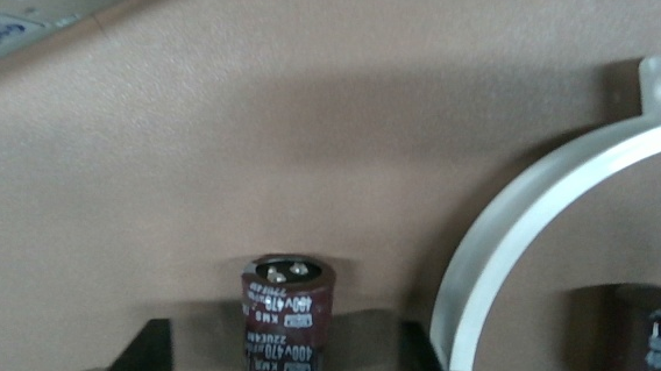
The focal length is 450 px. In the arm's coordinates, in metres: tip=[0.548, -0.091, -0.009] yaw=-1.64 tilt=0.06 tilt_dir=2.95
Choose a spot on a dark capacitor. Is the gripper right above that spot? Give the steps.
Dark capacitor: at (284, 344)
Going straight down, the gripper lands at: (284, 350)
Gap right in the image ≈ 0.002 m
Gap up in the image ≈ 0.017 m
Image right, in the arm's axes = (cos(yaw), sin(yaw)) = (cos(-1.64), sin(-1.64)) = (-0.069, -0.998)
Image up, in the arm's axes = (-sin(yaw), cos(yaw)) = (0.998, -0.069)
Move = gap right * image right + gap up * image up = 0.002 * (-0.069, -0.998) + 0.017 * (0.998, -0.069) = (0.017, -0.003) m
New position = tip + move = (0.548, -0.091) + (0.017, -0.003) = (0.565, -0.094) m
Length of the move = sqrt(0.017^2 + (-0.003)^2) = 0.017 m
Lined up (within 0.02 m)? 0.017 < 0.02, so yes
